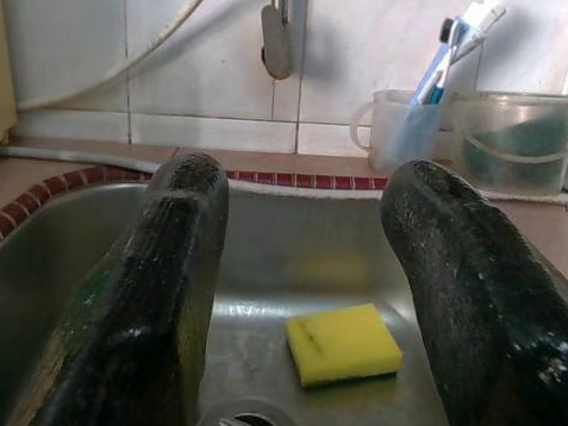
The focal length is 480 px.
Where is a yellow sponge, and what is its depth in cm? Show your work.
Position in the image: (343, 344)
Edge pixels: (292, 354), (391, 336)
Size in the image = √((391 − 292)² + (354 − 336)²) = 101 px
Actual size ≈ 9.7 cm
Distance from the camera = focal length × actual size / size in the image = 480 × 9.7 / 101 = 46.1 cm
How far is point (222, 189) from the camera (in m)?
0.096
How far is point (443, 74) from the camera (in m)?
0.447
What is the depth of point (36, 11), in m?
0.505
